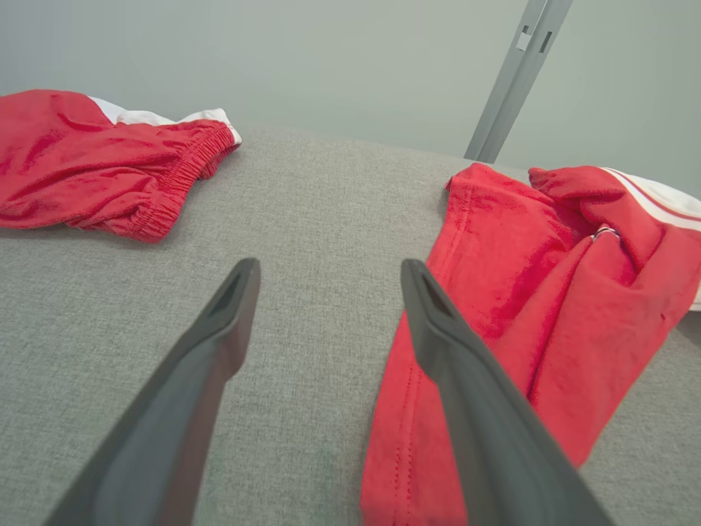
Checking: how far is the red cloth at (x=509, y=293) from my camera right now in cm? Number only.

24.1

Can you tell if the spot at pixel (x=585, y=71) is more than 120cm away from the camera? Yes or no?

no

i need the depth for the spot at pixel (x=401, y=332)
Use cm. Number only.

20.5

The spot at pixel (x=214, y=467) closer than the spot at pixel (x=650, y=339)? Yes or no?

yes

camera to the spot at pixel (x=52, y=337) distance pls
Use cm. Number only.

16.6

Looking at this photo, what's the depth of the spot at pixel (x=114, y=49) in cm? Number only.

59.1

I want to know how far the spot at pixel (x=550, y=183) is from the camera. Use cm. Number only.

32.2

